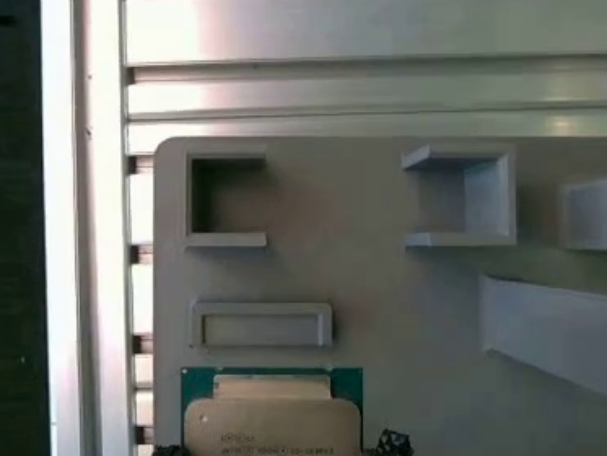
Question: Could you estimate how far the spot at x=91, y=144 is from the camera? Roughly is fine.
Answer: 28 cm

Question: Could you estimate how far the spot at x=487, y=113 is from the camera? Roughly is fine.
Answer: 30 cm

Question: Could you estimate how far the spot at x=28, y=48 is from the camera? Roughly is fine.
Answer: 108 cm

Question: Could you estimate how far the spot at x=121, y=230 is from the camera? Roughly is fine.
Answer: 28 cm

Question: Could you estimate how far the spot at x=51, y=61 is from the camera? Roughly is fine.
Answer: 28 cm

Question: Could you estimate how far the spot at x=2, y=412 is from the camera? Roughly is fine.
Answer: 107 cm

